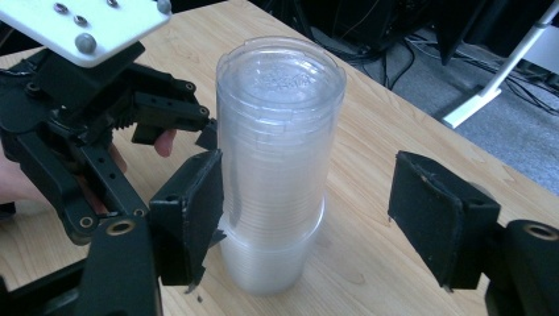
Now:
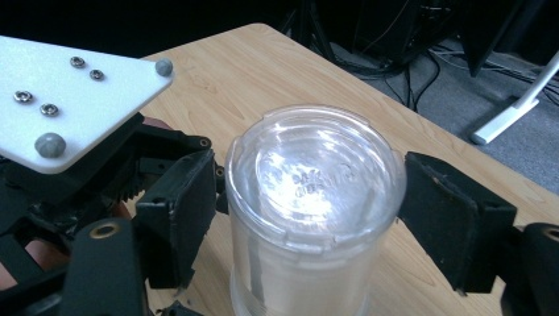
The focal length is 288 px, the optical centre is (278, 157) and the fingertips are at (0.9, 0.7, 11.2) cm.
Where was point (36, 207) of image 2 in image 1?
[54, 112]
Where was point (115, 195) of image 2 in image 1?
[116, 117]
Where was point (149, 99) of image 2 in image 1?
[152, 29]
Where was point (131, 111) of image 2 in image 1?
[139, 33]
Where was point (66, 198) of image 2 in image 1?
[82, 102]
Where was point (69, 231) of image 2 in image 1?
[80, 136]
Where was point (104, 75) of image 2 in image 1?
[118, 4]
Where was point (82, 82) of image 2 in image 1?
[101, 5]
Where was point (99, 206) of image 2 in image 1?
[104, 122]
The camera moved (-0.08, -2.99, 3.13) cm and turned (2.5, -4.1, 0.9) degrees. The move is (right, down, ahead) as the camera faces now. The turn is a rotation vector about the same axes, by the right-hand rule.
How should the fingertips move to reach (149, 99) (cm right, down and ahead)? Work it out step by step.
Match in image 1: (152, 29)
Lens distortion: small
Without the rotation = (152, 29) rotated by (-2.5, 4.1, -0.9) degrees = (176, 49)
Parallax in y = 49 - 99 = -50 px
Pixels from centre = 49 - 157 = -108 px
Depth = (focal length * move down - pixels from centre * move ahead) / parallax = (288 * (-2.99) - (-108) * 3.13) / (-50) = (-861.12 - (-338.04)) / (-50) = -523.08 / (-50) = 10.5 cm
Right of the camera = (x - centre x) * depth / focal length = (149 - 278) * 10.5 / 288 = -4.7 cm
Down from the camera = (y - centre y) * depth / focal length = (99 - 157) * 10.5 / 288 = -2.1 cm
From the fingertips = (right, down, depth) - fingertips = (-4.7, -2.1, 10.5) - (0.9, 0.7, 11.2) = (-5.6, -2.8, -0.7) cm
Between the fingers? no
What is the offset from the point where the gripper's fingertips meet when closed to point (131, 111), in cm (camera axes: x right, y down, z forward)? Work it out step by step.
Match in image 1: (139, 33)
Lens distortion: small
Without the rotation = (139, 33) rotated by (-2.5, 4.1, -0.9) degrees = (164, 53)
Parallax in y = 53 - 111 = -58 px
Pixels from centre = 53 - 157 = -104 px
Depth = (focal length * move down - pixels from centre * move ahead) / parallax = (288 * (-2.99) - (-104) * 3.13) / (-58) = (-861.12 - (-325.52)) / (-58) = -535.6 / (-58) = 9.2 cm
Right of the camera = (x - centre x) * depth / focal length = (131 - 278) * 9.2 / 288 = -4.7 cm
Down from the camera = (y - centre y) * depth / focal length = (111 - 157) * 9.2 / 288 = -1.5 cm
From the fingertips = (right, down, depth) - fingertips = (-4.7, -1.5, 9.2) - (0.9, 0.7, 11.2) = (-5.6, -2.2, -2.0) cm
Between the fingers? no
